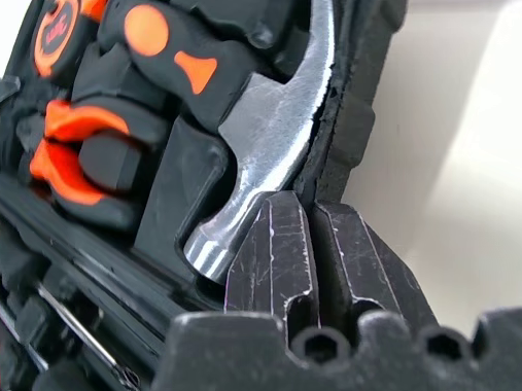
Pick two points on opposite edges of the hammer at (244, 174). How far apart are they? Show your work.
True span ≈ 8.2 cm
Edges: (195, 267), (333, 6)
Span in the image = √((333 - 195)² + (267 - 6)²) = 295 px
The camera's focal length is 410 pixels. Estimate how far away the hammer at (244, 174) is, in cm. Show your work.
Depth = focal length × true span / span in the image = 410 × 8.2 / 295 = 11.4 cm
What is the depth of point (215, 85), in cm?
14.0
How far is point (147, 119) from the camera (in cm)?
16.6
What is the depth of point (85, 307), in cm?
16.4
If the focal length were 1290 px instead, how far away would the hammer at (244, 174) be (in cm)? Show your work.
Depth = focal length × true span / span in the image = 1290 × 8.2 / 295 = 35.9 cm
